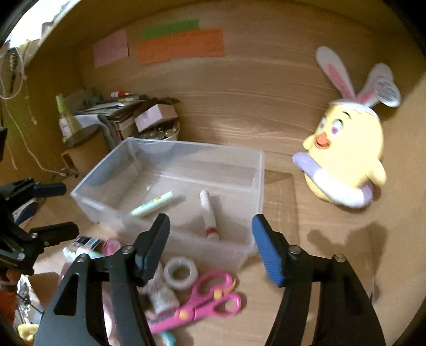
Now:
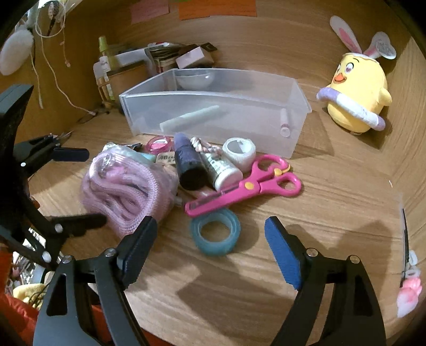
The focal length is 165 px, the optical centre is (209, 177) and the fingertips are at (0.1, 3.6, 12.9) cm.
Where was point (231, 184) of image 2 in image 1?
[168, 312]
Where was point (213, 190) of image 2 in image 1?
[155, 314]
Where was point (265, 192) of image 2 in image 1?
[199, 318]
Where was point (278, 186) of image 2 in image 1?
[214, 311]
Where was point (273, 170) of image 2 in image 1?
[213, 293]
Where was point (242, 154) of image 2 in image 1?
[183, 279]
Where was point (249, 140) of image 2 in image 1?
[191, 262]
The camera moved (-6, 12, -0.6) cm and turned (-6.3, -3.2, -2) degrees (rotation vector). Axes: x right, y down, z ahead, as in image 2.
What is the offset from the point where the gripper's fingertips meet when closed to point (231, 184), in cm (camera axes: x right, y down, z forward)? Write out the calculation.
In image 1: (168, 312)
Lens distortion: too large to triangulate
Depth ~ 15.1 cm
Right of the camera = (x - centre x) * depth / focal length = (231 - 209) * 15.1 / 165 = 2.0 cm
Down from the camera = (y - centre y) * depth / focal length = (184 - 177) * 15.1 / 165 = 0.6 cm
From the fingertips = (right, down, depth) - fingertips = (2.0, 0.6, 15.1) - (0.1, 3.6, 12.9) = (1.9, -3.0, 2.2) cm
Between the fingers? no
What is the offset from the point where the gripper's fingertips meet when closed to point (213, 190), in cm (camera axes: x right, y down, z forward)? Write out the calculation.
In image 1: (155, 314)
Lens distortion: too large to triangulate
Depth ~ 15.0 cm
Right of the camera = (x - centre x) * depth / focal length = (213 - 209) * 15.0 / 165 = 0.4 cm
Down from the camera = (y - centre y) * depth / focal length = (190 - 177) * 15.0 / 165 = 1.2 cm
From the fingertips = (right, down, depth) - fingertips = (0.4, 1.2, 15.0) - (0.1, 3.6, 12.9) = (0.3, -2.4, 2.1) cm
Between the fingers? no
